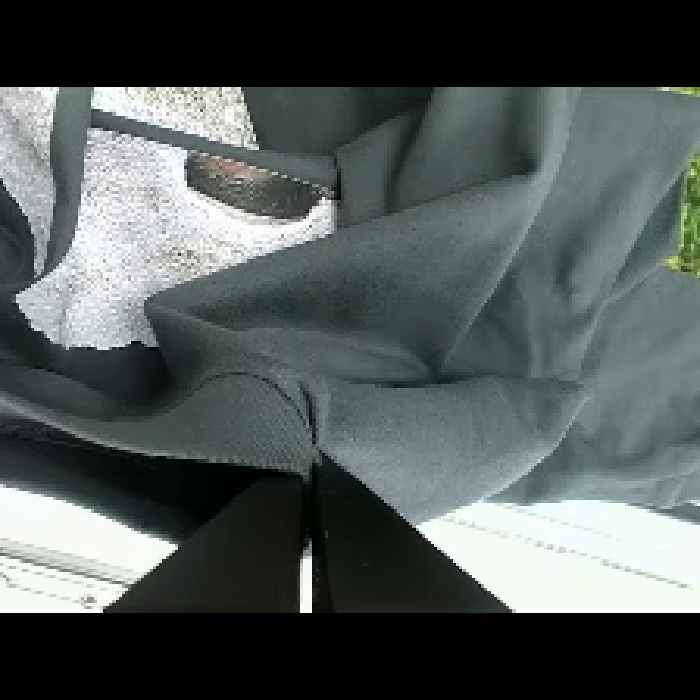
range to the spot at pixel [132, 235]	24.7 cm
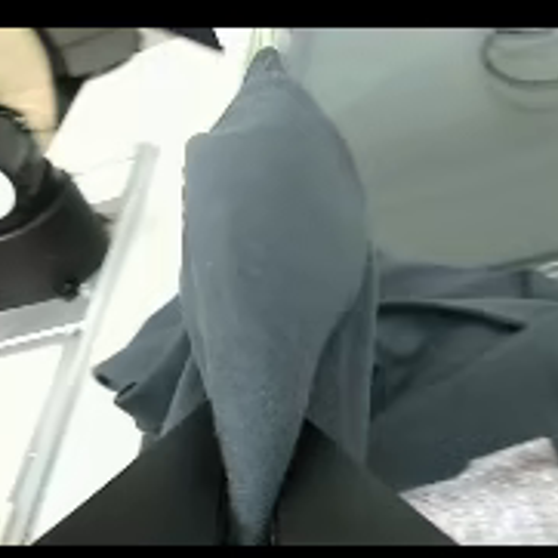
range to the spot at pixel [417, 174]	61.4 cm
